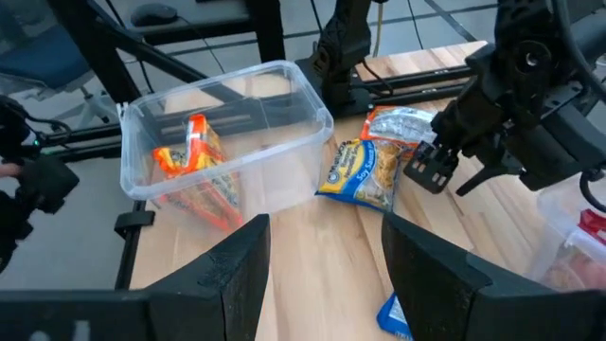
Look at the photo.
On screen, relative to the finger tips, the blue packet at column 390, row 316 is lower.
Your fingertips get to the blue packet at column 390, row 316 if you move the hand 3.7 inches right, 8.8 inches down and 6.9 inches forward.
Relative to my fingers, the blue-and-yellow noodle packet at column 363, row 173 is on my right.
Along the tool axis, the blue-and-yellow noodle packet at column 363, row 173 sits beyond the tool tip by 12.6 inches.
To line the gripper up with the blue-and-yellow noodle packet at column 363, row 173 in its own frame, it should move 3.1 inches right and 4.1 inches down.
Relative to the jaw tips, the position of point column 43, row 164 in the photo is higher.
